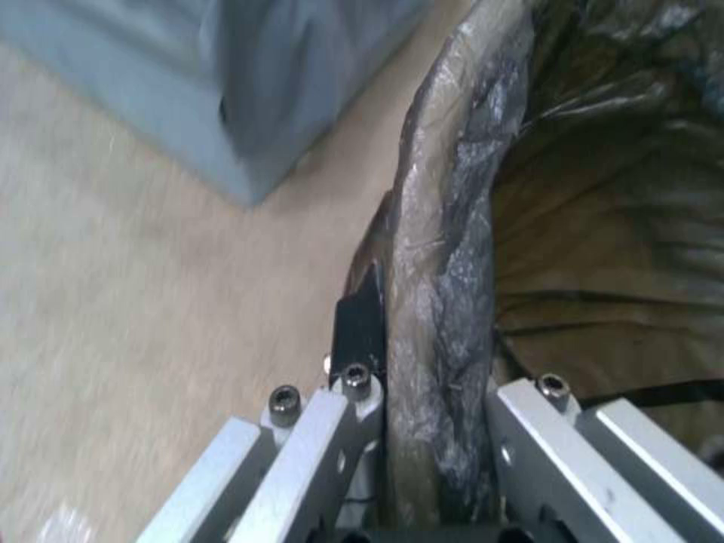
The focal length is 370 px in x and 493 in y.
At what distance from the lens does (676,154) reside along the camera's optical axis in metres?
0.182

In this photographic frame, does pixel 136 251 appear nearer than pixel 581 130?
No

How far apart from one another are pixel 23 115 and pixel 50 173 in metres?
0.096

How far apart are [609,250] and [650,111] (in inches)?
2.44

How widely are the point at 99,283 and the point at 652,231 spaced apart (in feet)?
1.534

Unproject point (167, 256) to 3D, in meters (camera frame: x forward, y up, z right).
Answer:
(0.417, 0.017, -0.217)

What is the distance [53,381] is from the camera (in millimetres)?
336

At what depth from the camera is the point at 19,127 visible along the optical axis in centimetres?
45.5

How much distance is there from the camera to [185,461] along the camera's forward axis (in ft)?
1.053

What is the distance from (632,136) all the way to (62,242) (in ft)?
1.648

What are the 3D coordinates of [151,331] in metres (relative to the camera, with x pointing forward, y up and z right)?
(0.376, -0.042, -0.211)

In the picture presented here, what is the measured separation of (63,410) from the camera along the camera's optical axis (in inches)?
12.85

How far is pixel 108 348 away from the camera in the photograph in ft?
1.165

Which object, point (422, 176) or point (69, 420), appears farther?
point (69, 420)

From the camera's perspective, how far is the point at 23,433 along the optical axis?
31.6cm

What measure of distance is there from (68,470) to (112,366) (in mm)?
72

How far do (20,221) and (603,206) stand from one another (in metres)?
0.542

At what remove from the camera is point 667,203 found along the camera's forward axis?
0.196 meters

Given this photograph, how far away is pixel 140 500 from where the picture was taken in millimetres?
300

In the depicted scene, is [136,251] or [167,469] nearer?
[167,469]

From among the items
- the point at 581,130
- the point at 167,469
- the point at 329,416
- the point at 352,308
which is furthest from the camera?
the point at 167,469

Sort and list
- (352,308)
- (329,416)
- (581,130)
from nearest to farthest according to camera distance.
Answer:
(329,416)
(352,308)
(581,130)

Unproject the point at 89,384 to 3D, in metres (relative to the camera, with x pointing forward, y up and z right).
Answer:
(0.338, -0.074, -0.249)
